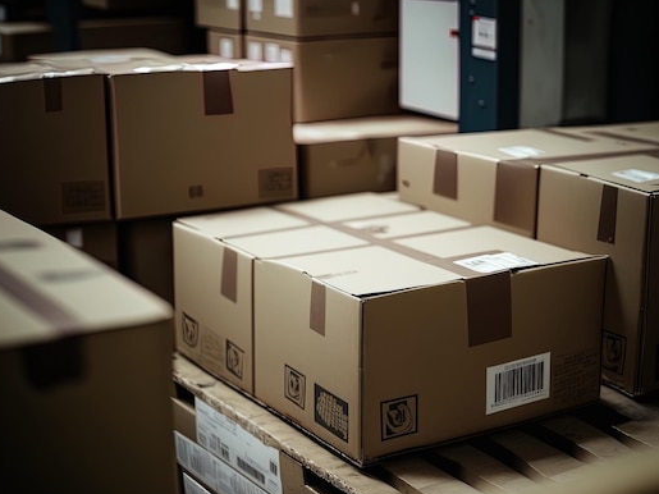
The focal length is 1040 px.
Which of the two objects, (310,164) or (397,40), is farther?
(397,40)

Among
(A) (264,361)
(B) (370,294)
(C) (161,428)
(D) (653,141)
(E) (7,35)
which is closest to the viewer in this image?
(C) (161,428)

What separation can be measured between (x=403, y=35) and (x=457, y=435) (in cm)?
166

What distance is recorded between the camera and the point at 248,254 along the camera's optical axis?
2.05 m

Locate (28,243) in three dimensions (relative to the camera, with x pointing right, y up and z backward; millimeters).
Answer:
(-372, 4, -1295)

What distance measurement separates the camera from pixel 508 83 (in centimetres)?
272

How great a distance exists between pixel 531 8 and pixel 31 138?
1289mm

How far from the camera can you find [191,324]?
2.32 metres

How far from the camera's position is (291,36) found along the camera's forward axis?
314cm

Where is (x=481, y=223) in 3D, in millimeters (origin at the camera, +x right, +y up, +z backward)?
(337, 52, -2307)

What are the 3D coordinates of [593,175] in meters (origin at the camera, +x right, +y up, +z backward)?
(0.52, 0.14, -2.07)

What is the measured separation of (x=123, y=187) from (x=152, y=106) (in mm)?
193

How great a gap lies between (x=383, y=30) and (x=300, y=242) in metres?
1.32

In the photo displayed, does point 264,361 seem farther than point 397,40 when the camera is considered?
No

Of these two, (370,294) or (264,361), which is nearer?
(370,294)

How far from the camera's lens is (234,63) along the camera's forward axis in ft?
8.41

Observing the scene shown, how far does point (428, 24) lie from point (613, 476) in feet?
8.62

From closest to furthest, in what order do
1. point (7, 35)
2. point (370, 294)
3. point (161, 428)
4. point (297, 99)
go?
point (161, 428)
point (370, 294)
point (297, 99)
point (7, 35)

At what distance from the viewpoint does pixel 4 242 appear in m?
1.30

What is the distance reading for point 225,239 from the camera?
7.15ft

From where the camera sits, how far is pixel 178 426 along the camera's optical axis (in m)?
2.31

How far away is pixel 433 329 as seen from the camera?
70.2 inches

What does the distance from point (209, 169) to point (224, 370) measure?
0.52m
